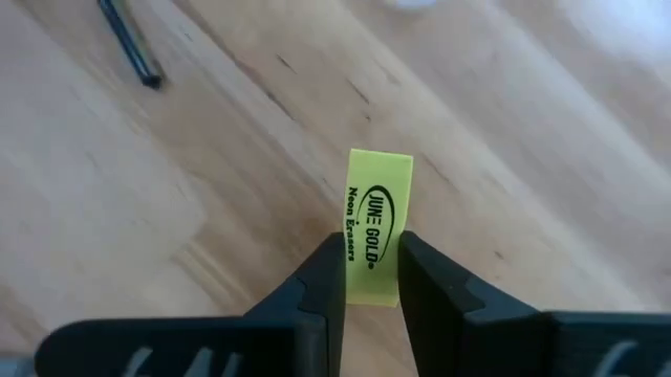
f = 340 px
What's the camera depth reading for the spot at x=199, y=332, in millimetres? Number only. 34
What's the depth to the spot at x=28, y=83, in millimetres? Number only. 129
In this picture, how far from the camera is the yellow eraser at x=379, y=226, in millimetres? Number only. 103
